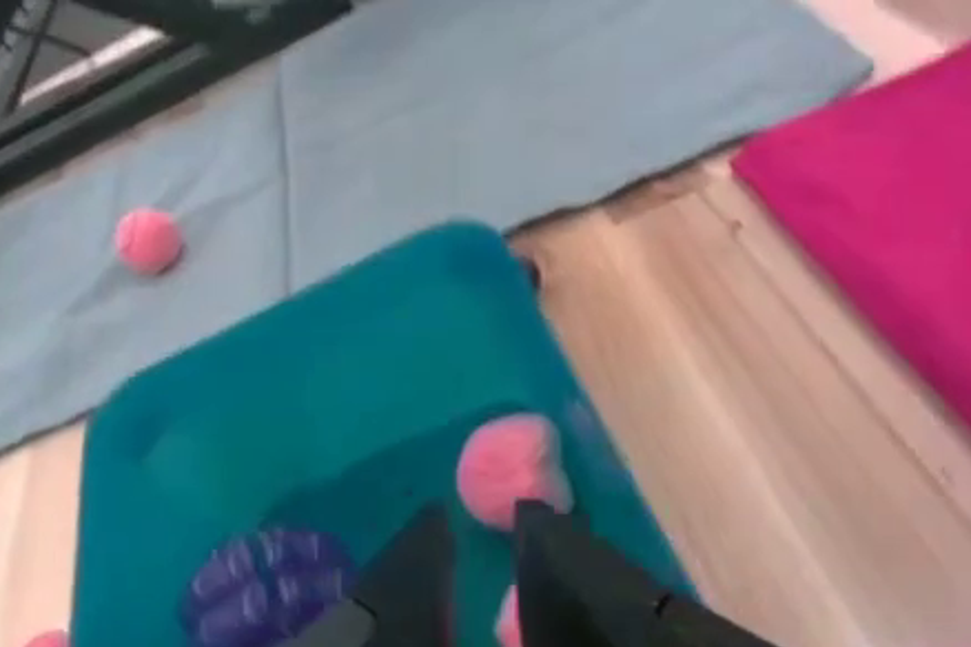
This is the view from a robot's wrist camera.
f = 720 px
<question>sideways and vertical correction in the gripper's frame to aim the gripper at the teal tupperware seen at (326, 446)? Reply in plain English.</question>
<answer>To center the teal tupperware seen at (326, 446) on the tool axis, the gripper moves 0.039 m to the left and 0.039 m down.</answer>
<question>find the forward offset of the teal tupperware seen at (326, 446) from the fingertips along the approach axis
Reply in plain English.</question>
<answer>The gripper's remaining advance to be level with the teal tupperware seen at (326, 446) is 0.119 m.</answer>
